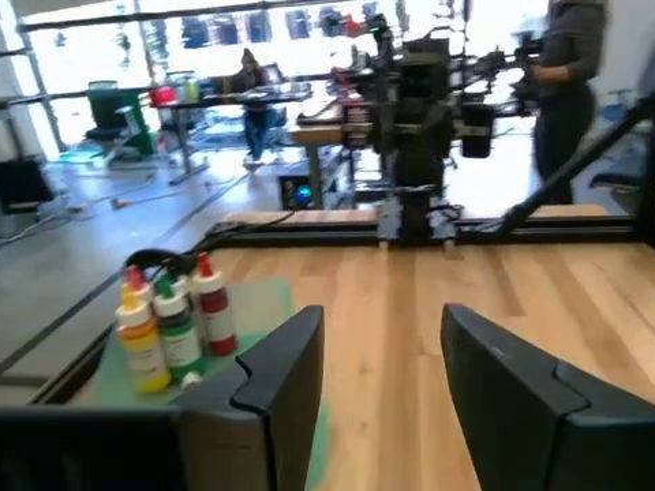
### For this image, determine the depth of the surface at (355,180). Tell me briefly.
Close to 117.6 inches.

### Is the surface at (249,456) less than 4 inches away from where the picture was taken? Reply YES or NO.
YES

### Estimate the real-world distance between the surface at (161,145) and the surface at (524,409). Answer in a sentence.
I get 193.9 inches.

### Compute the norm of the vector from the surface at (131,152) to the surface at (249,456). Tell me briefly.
~201.9 inches

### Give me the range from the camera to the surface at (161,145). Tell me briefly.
Looks like 179.7 inches.

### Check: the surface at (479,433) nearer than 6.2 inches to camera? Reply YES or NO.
YES

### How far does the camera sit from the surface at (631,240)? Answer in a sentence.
The surface at (631,240) sits about 27.2 inches away.

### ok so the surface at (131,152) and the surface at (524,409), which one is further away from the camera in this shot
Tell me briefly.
the surface at (131,152)

